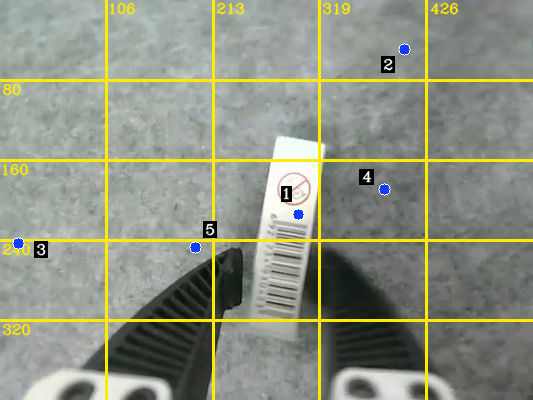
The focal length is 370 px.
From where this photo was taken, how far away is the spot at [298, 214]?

10.9 centimeters

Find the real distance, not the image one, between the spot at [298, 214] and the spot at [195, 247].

4.1 centimeters

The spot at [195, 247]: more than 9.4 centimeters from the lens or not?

yes

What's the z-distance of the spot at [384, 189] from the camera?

12.1 centimeters

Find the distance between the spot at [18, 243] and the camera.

13.9 centimeters

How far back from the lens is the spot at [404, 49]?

12.4 centimeters

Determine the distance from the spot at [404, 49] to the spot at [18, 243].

15.3 centimeters

